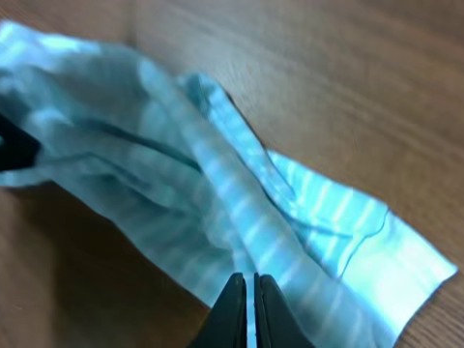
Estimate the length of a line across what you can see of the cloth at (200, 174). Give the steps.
Actual span: about 8.8 cm
Edges: (148, 258), (238, 113)
Span in pixels = sqrt((238 - 148)^2 + (258 - 113)^2) = 171 px
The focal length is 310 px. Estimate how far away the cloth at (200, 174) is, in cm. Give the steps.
Distance from the camera = focal length * actual span / span in pixels = 310 * 8.8 / 171 = 16.0 cm
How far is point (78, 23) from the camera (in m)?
0.216
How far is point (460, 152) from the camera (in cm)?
13.2
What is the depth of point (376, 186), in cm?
14.0
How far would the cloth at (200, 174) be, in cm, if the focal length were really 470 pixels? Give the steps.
Distance from the camera = focal length * actual span / span in pixels = 470 * 8.8 / 171 = 24.2 cm
